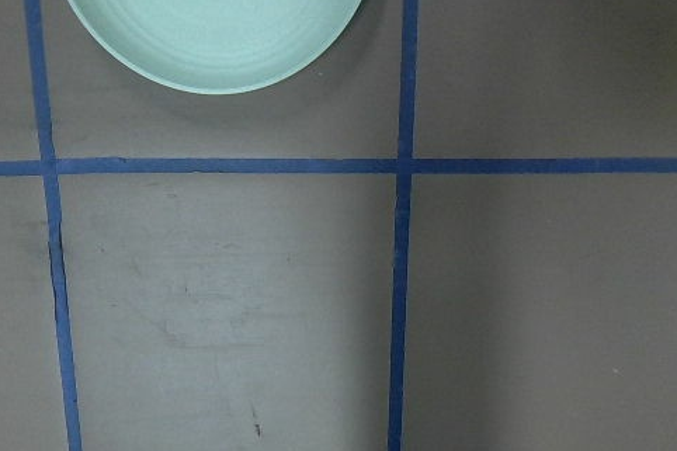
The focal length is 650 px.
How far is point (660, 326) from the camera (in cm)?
46.8
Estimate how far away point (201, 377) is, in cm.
47.9
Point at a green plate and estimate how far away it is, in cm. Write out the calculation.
Pixel: (207, 27)
Opposite edges: (86, 27), (344, 27)
Span in the image = 344 - 86 = 258 px
True span: about 15.7 cm
Depth = focal length * true span / span in the image = 650 * 15.7 / 258 = 39.6 cm
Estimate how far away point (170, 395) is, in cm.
48.2
